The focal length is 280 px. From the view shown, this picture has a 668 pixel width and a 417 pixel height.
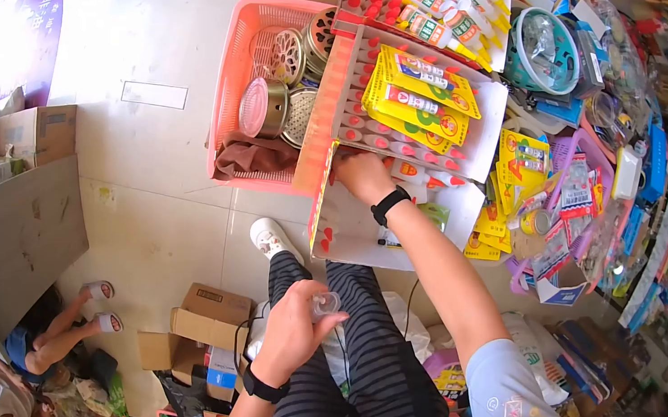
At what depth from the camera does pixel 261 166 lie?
59.0 centimetres

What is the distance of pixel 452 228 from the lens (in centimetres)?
47.7

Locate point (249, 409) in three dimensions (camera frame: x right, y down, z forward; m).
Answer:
(-0.102, 0.247, 0.262)

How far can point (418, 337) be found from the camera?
908 mm

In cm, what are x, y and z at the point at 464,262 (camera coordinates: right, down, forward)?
(15.7, 6.3, 30.1)

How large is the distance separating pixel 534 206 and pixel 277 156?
0.564 meters

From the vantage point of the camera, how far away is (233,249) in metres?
1.011

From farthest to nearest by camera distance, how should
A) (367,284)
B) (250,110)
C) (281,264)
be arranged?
1. (281,264)
2. (367,284)
3. (250,110)

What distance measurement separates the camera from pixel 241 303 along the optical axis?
1.004m

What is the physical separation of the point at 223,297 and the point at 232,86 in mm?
821

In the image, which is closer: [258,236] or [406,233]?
[406,233]

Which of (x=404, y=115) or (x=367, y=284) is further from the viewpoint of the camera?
(x=367, y=284)

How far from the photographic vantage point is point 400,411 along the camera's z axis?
1.270 ft

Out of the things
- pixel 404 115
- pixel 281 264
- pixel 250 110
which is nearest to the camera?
pixel 404 115

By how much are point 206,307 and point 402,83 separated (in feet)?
3.257

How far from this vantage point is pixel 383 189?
1.328ft

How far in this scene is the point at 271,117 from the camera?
52.8 centimetres

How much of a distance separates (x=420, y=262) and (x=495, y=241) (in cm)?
27.5

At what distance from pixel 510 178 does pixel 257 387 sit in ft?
1.724

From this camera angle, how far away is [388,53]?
34.9cm

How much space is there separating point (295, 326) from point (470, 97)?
15.82 inches

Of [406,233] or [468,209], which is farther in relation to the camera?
[468,209]

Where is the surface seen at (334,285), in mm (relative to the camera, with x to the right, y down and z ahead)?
(4, 225, 793)
